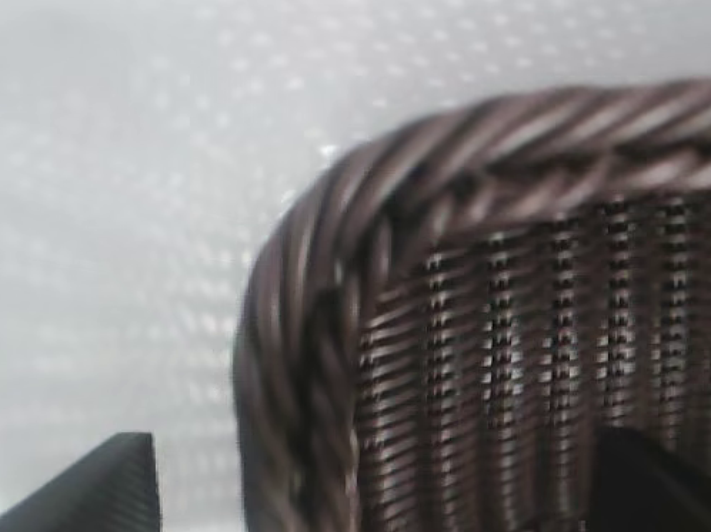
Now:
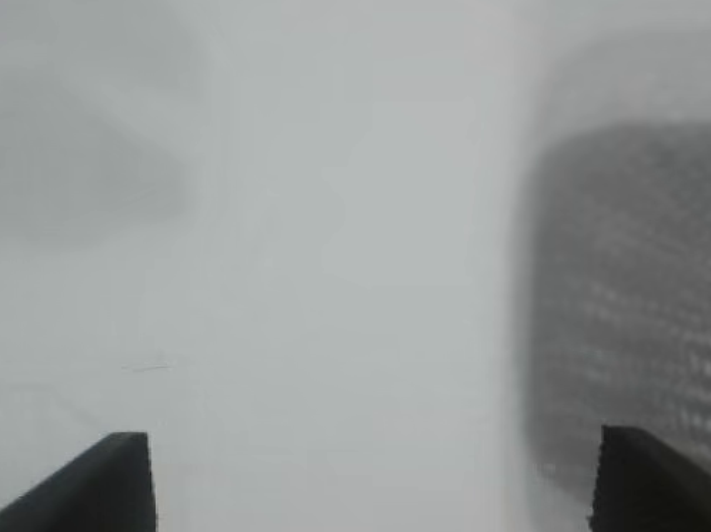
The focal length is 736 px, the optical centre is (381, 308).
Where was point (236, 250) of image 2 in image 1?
out of view
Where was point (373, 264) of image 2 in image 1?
out of view
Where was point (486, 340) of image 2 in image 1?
out of view
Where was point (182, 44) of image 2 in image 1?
out of view
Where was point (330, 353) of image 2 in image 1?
out of view
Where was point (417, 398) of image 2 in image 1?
out of view
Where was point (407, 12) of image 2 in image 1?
out of view
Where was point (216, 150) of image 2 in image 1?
out of view
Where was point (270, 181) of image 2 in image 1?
out of view
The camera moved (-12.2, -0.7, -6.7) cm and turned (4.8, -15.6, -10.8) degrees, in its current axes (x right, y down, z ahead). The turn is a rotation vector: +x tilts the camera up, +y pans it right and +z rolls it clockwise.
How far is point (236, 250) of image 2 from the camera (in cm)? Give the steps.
Same point in image 1: out of view, so can't triangulate
Estimated depth ≈ 27.9 cm
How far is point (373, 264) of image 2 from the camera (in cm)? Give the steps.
Same point in image 1: out of view, so can't triangulate
Estimated depth ≈ 28.1 cm
